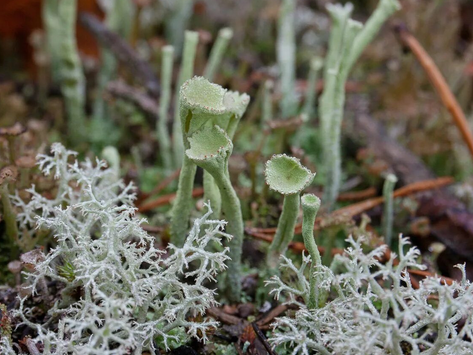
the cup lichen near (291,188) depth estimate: 7.4 centimetres
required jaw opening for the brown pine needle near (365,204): 0.1 centimetres
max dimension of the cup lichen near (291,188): 1.1 centimetres
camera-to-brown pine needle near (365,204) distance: 9.6 centimetres
